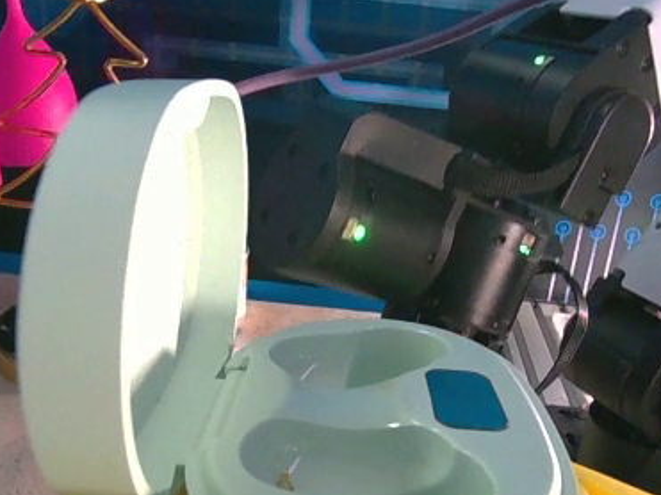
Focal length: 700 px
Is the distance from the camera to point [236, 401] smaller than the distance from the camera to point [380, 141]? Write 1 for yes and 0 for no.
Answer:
1
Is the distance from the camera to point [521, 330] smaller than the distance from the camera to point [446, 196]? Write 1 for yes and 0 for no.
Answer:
0
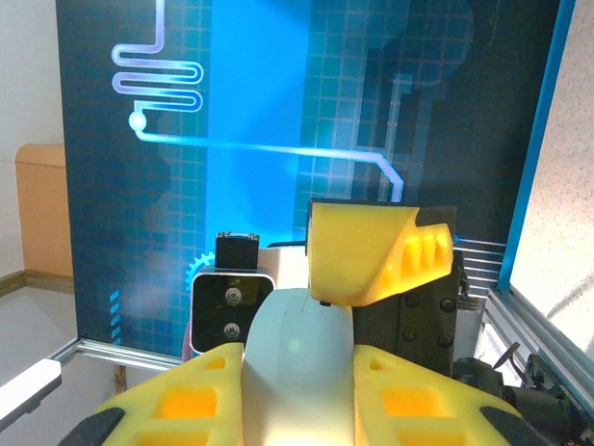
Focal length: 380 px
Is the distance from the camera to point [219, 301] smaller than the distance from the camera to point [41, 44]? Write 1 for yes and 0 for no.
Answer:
1
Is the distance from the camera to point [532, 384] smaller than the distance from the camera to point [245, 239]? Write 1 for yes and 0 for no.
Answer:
0
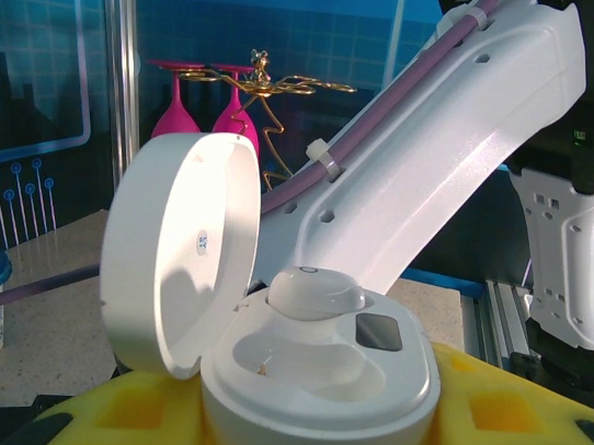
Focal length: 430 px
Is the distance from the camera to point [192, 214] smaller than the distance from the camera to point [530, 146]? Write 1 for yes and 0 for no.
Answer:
1
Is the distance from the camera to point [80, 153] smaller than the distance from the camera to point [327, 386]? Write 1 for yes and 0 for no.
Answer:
0
